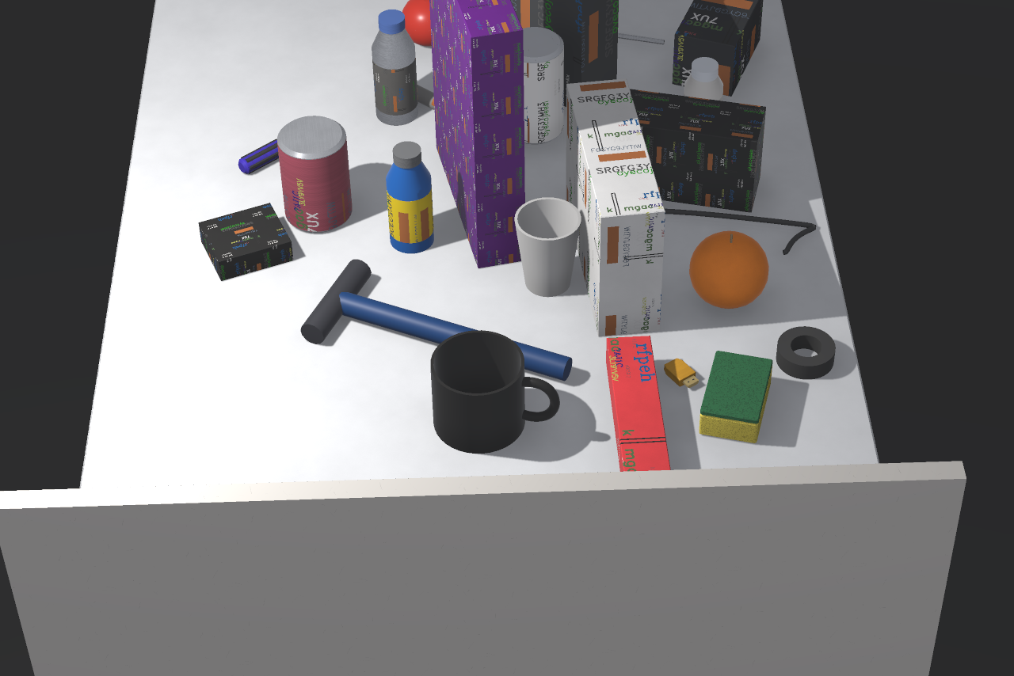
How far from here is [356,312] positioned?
2.242m

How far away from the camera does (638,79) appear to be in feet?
8.391

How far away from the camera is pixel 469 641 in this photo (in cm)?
189.5

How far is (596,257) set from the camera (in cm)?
219.0

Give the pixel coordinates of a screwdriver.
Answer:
[259, 157]

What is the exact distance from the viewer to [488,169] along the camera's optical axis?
2.226 meters

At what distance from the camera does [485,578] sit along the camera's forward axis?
6.027 ft

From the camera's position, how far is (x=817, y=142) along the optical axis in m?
3.977

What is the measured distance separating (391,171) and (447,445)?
0.327m

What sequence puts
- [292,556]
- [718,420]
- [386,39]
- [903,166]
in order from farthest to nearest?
[903,166]
[386,39]
[718,420]
[292,556]

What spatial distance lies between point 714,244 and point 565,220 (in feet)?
0.529

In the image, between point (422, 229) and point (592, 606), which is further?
point (422, 229)

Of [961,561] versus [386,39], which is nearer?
[386,39]

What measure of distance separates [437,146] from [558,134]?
0.140 metres

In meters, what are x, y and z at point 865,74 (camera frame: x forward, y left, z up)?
(4.127, -0.685, 0.503)

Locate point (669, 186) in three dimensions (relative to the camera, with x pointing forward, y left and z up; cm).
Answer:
(237.8, -17.8, 16.7)

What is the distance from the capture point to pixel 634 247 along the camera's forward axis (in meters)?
2.157

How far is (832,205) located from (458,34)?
1.783m

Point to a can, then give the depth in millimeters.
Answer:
[314,173], 2301 millimeters
